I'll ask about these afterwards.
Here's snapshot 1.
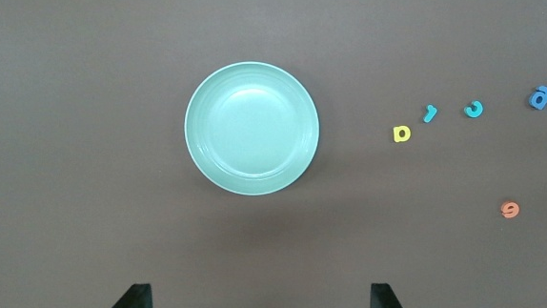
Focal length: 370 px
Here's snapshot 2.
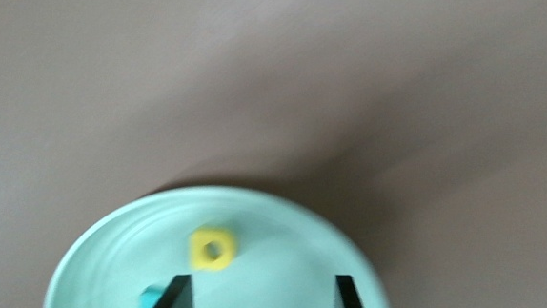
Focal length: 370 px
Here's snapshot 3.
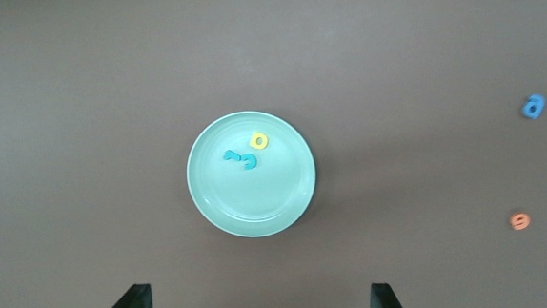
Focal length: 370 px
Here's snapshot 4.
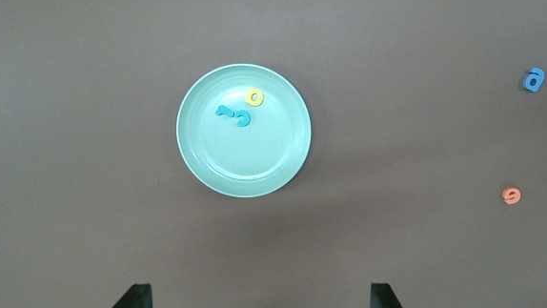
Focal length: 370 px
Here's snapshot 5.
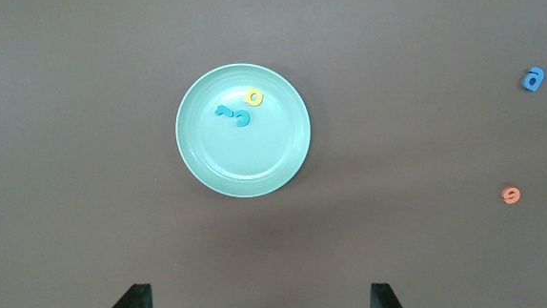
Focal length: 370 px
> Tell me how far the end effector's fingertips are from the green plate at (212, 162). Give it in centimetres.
41.9
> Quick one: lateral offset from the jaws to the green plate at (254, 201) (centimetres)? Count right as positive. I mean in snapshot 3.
-4.0
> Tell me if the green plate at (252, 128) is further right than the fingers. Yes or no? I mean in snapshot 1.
no
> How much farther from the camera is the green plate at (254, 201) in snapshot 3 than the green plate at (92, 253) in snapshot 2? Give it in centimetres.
38.6
